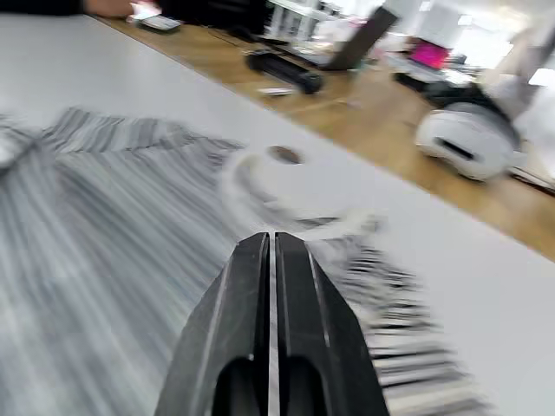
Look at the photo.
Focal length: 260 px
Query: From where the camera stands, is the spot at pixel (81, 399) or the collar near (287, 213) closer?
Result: The spot at pixel (81, 399) is nearer.
